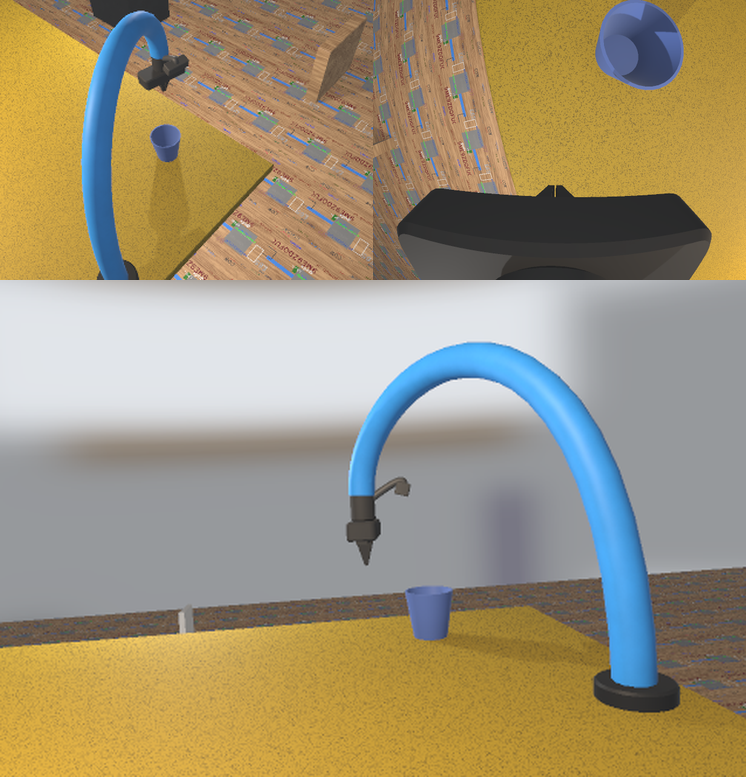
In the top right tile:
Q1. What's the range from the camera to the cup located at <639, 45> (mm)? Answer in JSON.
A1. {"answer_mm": 202}

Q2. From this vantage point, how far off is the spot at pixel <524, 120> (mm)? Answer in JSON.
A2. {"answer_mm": 237}

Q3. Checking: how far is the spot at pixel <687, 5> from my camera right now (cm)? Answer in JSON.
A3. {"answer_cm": 19.7}

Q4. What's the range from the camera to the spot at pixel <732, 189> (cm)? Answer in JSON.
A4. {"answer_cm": 28.0}

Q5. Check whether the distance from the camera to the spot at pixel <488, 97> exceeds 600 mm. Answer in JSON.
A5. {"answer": true}

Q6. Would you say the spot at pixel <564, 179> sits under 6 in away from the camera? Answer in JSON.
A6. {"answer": false}

